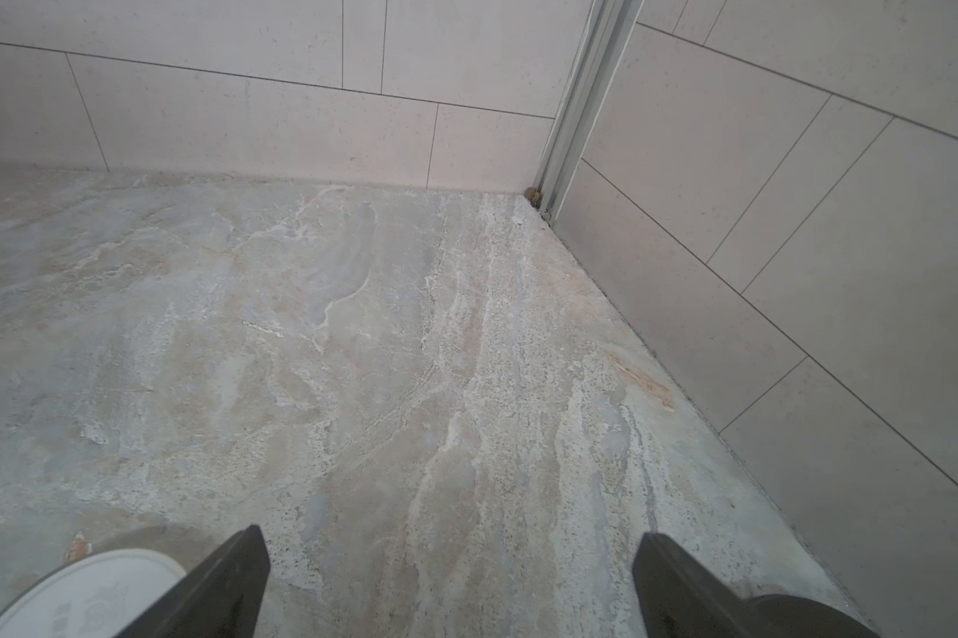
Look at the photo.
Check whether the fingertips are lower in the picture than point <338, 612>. No
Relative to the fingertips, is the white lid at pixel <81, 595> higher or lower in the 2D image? Lower
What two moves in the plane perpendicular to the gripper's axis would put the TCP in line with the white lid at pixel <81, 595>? Left 13.4 cm and down 5.5 cm
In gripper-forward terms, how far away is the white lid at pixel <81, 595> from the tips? 2.1 cm
